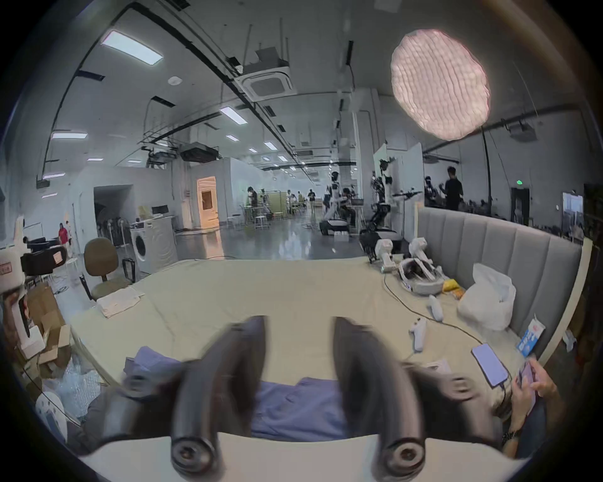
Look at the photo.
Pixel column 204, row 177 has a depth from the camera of 673.8 cm.
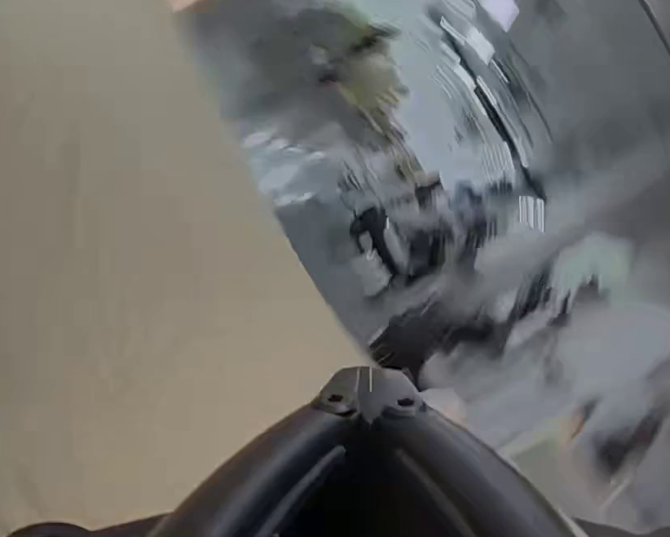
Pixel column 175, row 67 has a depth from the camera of 105.2 cm.
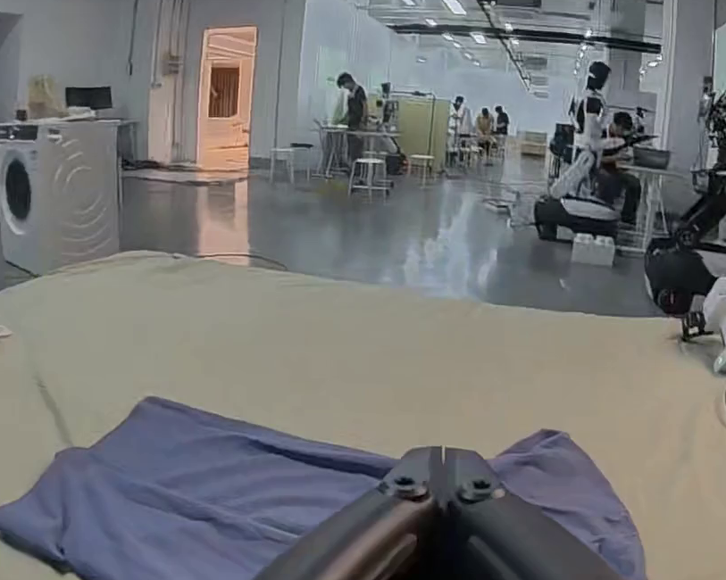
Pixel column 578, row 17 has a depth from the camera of 662.0 cm.
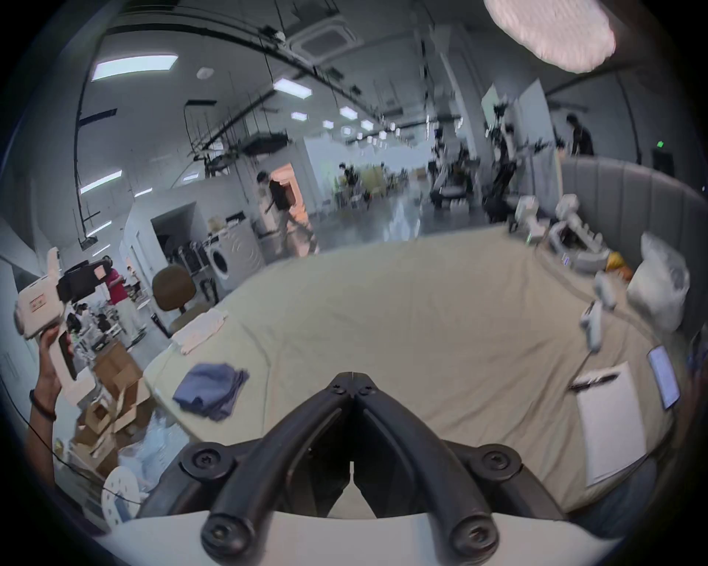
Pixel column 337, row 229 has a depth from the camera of 465.3 cm.
